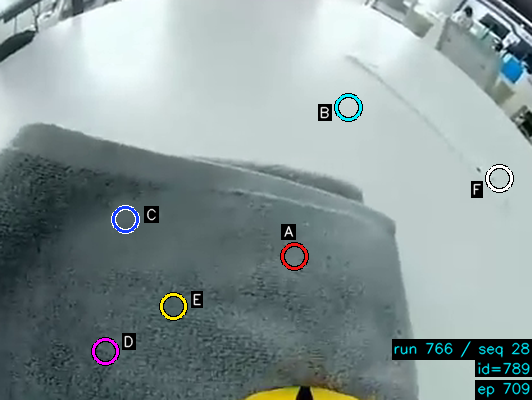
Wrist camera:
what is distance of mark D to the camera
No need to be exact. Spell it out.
Eighty-four millimetres
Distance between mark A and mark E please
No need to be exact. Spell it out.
Sixty-one millimetres
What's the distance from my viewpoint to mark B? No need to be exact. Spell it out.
Two hundred fifty-one millimetres
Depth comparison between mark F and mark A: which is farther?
Mark F
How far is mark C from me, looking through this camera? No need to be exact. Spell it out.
One hundred nineteen millimetres
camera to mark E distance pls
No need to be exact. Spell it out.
One hundred two millimetres
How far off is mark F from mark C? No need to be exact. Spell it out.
Four hundred twenty-four millimetres
